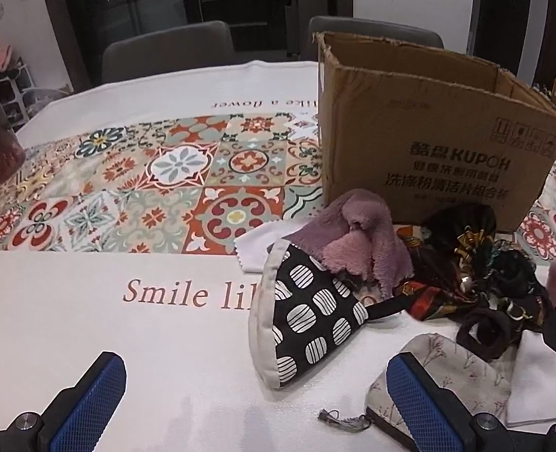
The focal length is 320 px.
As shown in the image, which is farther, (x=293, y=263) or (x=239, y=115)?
(x=239, y=115)

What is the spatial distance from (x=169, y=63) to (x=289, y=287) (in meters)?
0.761

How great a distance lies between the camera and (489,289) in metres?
0.232

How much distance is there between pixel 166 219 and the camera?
1.079 ft

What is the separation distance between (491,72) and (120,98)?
2.369 ft

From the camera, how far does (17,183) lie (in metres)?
0.432

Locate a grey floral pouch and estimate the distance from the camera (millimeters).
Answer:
(456, 379), 177 millimeters

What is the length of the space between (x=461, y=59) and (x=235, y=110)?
0.361 m

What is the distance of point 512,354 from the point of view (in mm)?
201

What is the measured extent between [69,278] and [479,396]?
0.383m

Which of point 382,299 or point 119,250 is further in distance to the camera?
point 119,250

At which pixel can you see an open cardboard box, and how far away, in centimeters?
[430, 141], 23.5 centimeters

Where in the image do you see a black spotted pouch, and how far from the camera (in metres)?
(306, 317), 0.200 metres

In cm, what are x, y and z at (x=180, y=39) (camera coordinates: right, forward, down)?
(-24.1, 70.3, -49.7)

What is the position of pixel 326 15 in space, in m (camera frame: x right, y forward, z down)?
(0.268, 1.370, -1.101)

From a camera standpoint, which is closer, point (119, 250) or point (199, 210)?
point (119, 250)

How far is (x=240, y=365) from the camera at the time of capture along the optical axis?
0.216 m

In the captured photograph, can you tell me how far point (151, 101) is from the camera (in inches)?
23.15

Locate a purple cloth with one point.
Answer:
(358,234)

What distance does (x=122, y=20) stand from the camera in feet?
4.458

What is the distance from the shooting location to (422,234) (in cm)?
29.7
